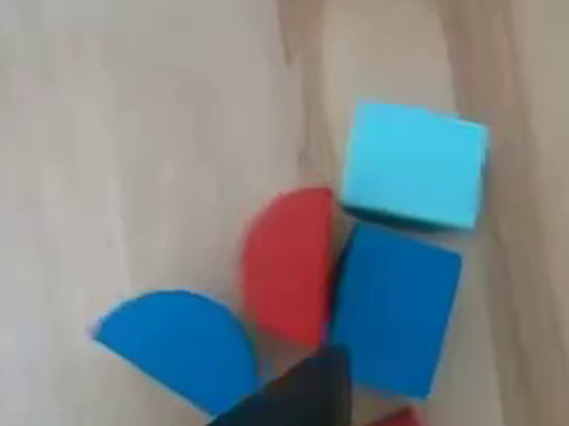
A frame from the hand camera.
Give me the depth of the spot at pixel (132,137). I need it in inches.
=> approximately 8.1 in
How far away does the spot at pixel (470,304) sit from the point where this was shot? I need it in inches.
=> approximately 8.0 in
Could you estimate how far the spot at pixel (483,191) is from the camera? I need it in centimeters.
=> approximately 20.9 cm
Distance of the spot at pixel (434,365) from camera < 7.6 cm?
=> no
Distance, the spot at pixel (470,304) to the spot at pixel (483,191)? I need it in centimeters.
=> approximately 3.3 cm
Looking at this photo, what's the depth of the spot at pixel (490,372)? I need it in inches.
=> approximately 7.9 in
